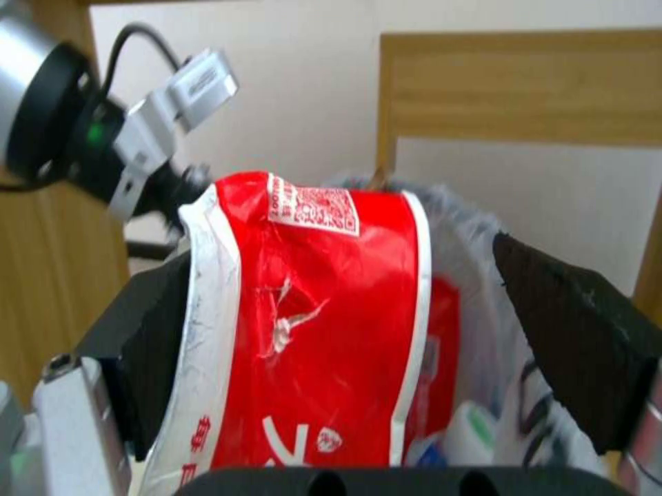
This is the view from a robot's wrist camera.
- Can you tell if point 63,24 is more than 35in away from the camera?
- no
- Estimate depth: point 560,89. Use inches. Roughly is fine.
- 14in
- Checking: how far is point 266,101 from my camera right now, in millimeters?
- 904mm
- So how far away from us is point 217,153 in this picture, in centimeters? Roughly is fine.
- 98cm
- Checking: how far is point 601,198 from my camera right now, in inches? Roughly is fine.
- 31in
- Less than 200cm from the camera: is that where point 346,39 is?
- yes
